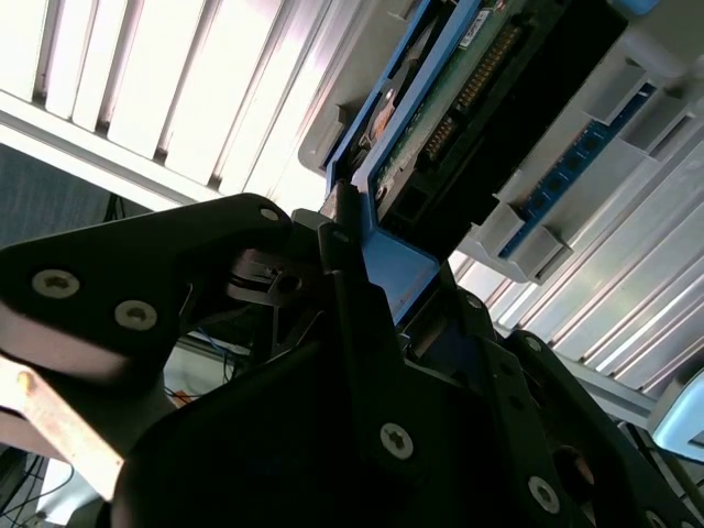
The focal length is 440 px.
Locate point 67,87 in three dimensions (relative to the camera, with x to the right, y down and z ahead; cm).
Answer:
(-18.1, -11.1, 27.5)

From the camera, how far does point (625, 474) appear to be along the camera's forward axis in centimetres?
8.5

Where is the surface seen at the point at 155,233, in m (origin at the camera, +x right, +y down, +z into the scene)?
(-0.038, -0.005, 0.085)

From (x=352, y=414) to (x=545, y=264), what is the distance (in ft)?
0.943

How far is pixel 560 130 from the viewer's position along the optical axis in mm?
286

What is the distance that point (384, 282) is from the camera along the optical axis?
0.427 feet

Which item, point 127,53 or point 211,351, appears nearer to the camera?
point 127,53

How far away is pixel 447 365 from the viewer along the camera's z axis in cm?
10.9

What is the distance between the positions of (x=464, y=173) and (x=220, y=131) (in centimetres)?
22.0

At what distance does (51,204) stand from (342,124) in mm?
1267

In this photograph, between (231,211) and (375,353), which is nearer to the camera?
(375,353)

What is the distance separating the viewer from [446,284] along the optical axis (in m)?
0.130

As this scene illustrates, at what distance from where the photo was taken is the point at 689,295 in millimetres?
363

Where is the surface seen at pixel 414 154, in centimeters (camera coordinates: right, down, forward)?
(1.8, -3.0, 12.4)

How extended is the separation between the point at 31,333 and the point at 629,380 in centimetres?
48.3

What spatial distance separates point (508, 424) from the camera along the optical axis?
0.253ft

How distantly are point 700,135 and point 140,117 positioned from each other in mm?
378

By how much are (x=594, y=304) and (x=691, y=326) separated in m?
0.098

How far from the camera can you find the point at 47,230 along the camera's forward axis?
1.261 metres

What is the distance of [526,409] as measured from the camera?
0.273 ft

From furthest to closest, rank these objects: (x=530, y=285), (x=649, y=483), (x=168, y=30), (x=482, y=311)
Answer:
1. (x=530, y=285)
2. (x=168, y=30)
3. (x=482, y=311)
4. (x=649, y=483)

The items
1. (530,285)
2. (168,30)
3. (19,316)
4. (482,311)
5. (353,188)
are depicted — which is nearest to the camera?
(19,316)

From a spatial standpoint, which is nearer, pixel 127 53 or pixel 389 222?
pixel 389 222
